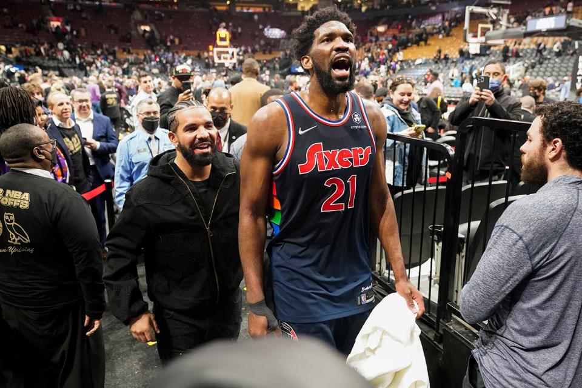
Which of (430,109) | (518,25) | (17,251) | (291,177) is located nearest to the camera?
(291,177)

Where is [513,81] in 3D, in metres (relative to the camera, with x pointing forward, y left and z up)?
(17.92, -9.04, 4.56)

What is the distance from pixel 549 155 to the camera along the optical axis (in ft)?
5.24

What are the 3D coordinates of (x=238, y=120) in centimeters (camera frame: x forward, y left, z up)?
(597, 71, 99)

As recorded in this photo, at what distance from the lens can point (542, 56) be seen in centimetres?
2067

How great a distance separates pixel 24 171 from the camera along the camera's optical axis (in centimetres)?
245

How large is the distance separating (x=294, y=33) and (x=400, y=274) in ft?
4.09

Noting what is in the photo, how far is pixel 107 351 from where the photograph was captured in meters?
3.50

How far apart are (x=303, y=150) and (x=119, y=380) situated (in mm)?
2348

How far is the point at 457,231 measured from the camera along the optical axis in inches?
99.5

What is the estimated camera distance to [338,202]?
1.93m

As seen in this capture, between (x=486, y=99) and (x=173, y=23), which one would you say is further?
(x=173, y=23)

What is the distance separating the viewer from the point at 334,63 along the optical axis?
1950 mm

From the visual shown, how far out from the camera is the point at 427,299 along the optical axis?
9.80 ft

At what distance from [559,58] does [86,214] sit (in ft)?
73.7

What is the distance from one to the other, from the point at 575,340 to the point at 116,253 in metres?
1.95

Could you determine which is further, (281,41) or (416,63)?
(281,41)

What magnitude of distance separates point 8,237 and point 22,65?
88.4ft

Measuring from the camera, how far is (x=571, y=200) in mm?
1468

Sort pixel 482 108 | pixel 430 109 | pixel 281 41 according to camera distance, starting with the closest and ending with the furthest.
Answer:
1. pixel 482 108
2. pixel 430 109
3. pixel 281 41

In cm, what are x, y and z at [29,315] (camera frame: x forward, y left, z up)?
(253, 150, -70)

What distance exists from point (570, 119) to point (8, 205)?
2644 millimetres

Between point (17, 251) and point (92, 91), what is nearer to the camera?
point (17, 251)
